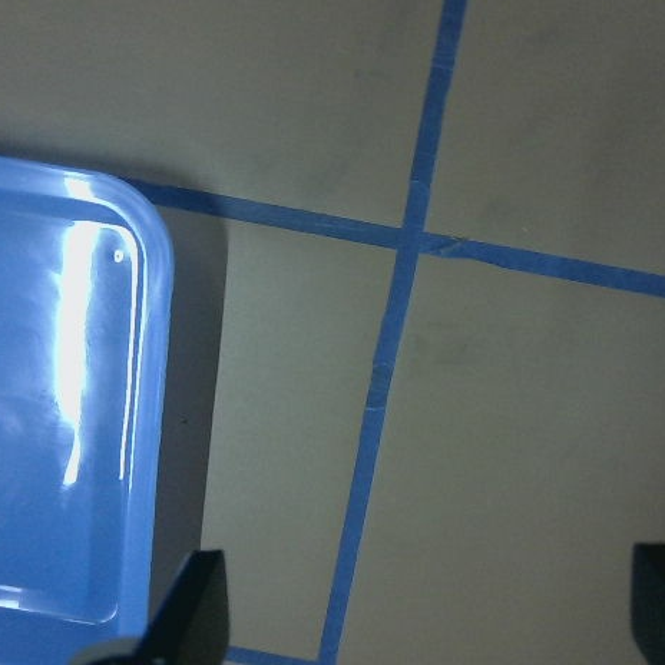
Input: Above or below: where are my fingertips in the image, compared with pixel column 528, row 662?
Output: Above.
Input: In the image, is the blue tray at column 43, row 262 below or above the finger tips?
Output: Above.
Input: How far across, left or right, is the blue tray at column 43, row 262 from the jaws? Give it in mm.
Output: 170 mm left.
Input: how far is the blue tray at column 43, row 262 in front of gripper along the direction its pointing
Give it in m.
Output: 0.165 m.
